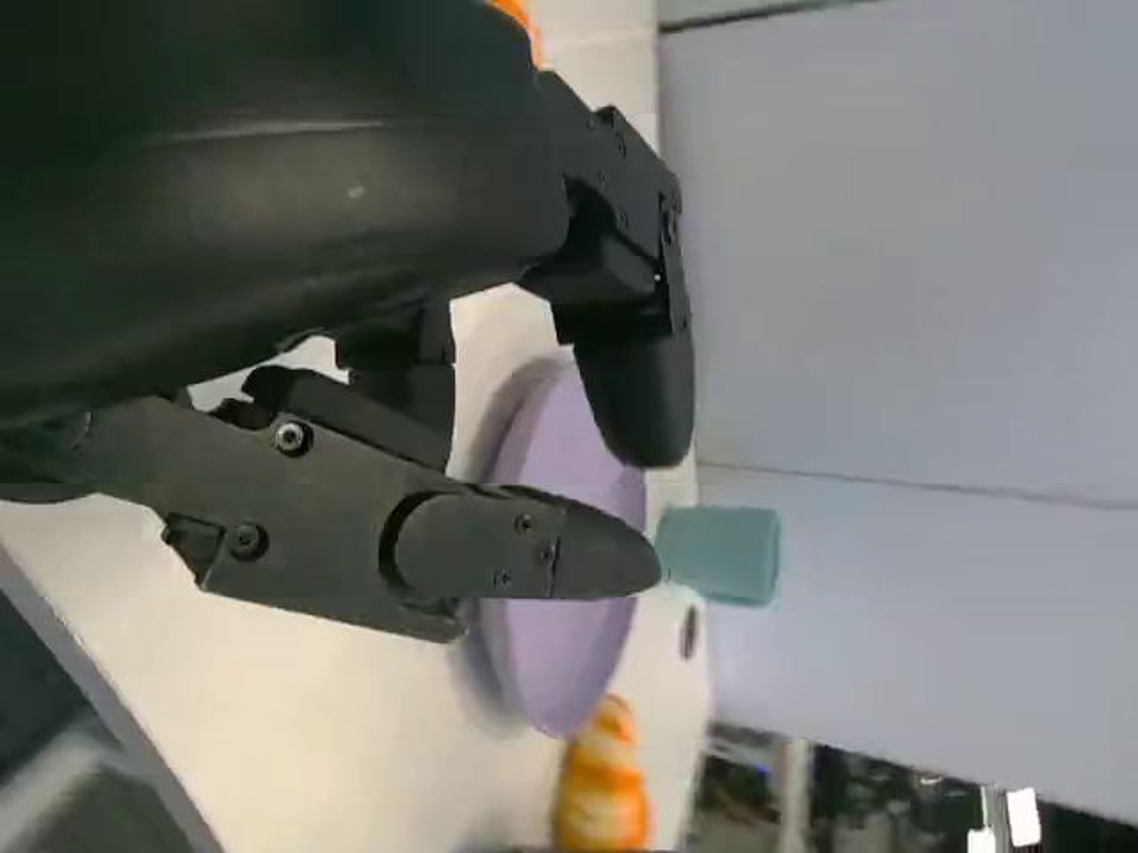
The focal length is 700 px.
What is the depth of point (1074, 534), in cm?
60.2
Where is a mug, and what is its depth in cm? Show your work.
Position in the image: (722, 551)
Endpoints: (715, 602), (719, 508)
Span in the image = √((719 - 715)² + (602 - 508)²) = 94 px
Real span ≈ 8.8 cm
Depth = focal length × real span / span in the image = 700 × 8.8 / 94 = 65.5 cm
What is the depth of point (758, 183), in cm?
57.4
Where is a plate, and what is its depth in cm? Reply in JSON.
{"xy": [555, 649], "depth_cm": 41.2}
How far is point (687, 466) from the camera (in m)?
0.72
